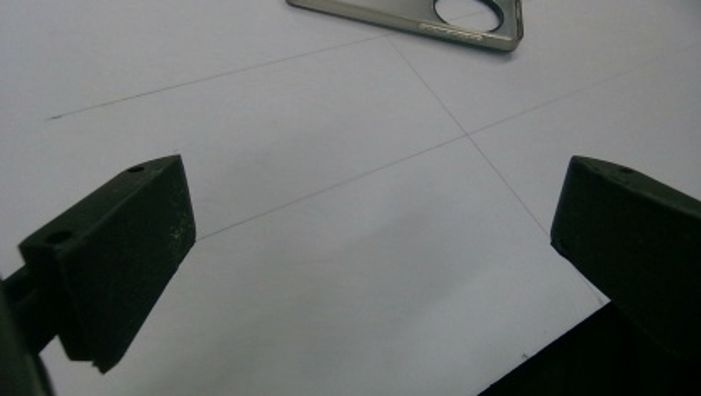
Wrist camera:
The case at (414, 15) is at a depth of 26.0 cm.
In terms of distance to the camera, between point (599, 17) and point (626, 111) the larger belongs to point (599, 17).
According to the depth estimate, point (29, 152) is 16.6 cm from the camera.
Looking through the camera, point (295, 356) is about 13.9 cm away.
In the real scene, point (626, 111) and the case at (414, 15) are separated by 15.6 cm, point to point.
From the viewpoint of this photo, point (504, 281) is 16.7 cm away.
